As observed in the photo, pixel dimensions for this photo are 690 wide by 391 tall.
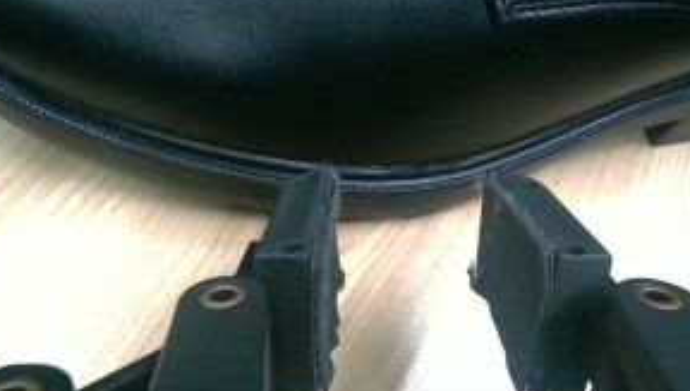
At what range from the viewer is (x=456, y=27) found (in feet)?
0.372

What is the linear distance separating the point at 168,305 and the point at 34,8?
0.237ft

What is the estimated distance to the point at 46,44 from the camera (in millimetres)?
111

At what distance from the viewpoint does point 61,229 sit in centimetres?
13.6

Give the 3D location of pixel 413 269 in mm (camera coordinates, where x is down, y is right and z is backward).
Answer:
(20, 18, -138)

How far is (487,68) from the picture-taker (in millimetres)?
119

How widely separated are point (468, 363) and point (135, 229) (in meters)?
0.092

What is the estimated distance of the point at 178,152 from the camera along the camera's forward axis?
12.3 centimetres

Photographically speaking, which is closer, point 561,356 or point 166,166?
point 561,356

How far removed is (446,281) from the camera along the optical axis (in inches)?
5.41

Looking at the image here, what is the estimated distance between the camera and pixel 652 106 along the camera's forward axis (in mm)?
145

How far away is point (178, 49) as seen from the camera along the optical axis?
0.111 metres

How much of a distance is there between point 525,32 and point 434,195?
45mm

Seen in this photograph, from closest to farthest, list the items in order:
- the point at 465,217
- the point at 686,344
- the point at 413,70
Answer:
the point at 686,344
the point at 413,70
the point at 465,217

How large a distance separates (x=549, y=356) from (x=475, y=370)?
0.170 ft

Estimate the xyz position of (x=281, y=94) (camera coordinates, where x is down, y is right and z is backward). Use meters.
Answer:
(-0.022, -0.014, -0.116)

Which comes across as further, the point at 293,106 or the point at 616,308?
the point at 293,106

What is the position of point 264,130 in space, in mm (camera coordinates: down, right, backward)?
(-15, -18, -120)

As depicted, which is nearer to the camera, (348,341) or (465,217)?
(348,341)

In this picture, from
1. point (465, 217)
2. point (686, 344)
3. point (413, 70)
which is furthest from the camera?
point (465, 217)

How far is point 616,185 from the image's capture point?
0.160m

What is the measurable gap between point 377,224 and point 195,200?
50 mm
